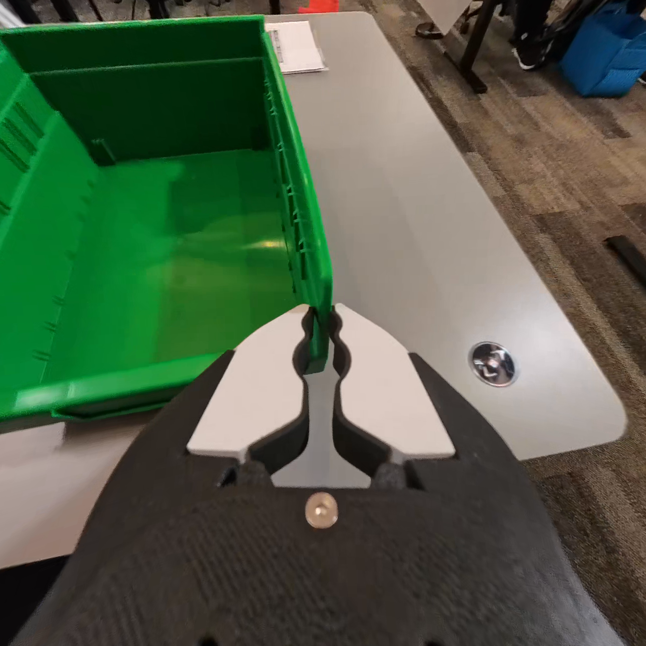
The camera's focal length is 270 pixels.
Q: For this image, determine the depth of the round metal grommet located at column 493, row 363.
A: 0.201 m
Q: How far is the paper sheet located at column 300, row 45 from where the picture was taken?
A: 0.437 m
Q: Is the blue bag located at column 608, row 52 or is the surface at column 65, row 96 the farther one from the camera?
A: the blue bag located at column 608, row 52
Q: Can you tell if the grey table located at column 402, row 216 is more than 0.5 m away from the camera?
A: no
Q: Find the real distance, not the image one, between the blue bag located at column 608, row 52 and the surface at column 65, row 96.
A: 2.705 m
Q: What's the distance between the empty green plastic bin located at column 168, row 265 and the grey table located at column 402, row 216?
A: 0.223 m
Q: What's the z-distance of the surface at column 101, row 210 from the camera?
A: 0.259 m
